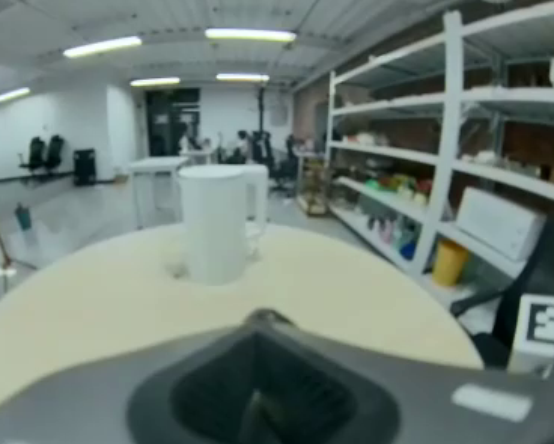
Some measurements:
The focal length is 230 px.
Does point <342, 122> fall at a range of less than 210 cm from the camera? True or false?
False.
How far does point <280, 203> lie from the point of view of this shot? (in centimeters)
Its depth is about 332.8 cm.
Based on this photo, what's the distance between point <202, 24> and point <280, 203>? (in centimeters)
I'd say 291.3 cm.
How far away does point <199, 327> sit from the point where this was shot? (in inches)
It's 14.2 in away.
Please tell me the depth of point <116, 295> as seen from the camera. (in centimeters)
Approximately 39.5 cm.
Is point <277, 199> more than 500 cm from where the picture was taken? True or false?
False.
